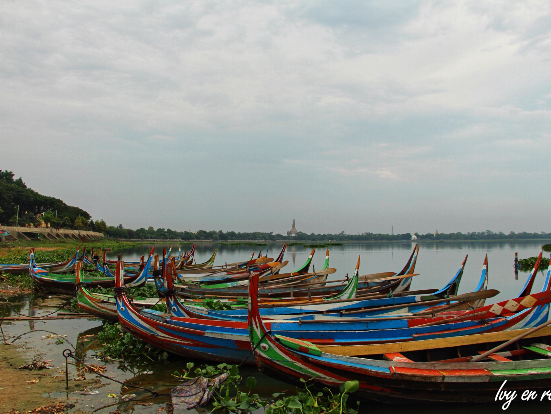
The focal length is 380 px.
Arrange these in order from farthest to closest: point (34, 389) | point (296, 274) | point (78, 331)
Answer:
point (296, 274) → point (78, 331) → point (34, 389)

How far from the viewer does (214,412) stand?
5.07 meters

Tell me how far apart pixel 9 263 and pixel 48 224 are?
2021 inches

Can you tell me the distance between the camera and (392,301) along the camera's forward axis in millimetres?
8491

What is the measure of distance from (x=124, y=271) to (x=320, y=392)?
14800mm

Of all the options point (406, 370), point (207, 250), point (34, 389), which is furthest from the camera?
point (207, 250)

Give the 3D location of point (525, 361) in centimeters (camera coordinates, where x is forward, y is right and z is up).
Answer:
(459, 302, -186)

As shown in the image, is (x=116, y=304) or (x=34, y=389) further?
(x=116, y=304)

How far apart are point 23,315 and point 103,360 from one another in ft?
15.8

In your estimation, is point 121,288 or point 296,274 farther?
point 296,274

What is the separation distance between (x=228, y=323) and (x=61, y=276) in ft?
34.0

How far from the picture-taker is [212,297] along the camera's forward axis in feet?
31.8

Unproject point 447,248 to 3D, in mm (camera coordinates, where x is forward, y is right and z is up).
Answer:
(73827, 33418, -8062)

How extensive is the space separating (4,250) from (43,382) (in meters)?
31.9

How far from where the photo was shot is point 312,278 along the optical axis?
12.9 m

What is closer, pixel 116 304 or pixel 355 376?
pixel 355 376

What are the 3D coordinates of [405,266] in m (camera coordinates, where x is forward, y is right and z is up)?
(12.44, 4.26, -1.95)

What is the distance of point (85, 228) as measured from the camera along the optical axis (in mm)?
75367

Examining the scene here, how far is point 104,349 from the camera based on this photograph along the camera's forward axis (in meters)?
7.44

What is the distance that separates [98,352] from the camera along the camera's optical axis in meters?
7.43

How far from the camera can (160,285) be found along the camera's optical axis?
29.9 feet

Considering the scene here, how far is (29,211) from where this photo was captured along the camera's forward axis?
218ft

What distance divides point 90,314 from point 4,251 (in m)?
26.9
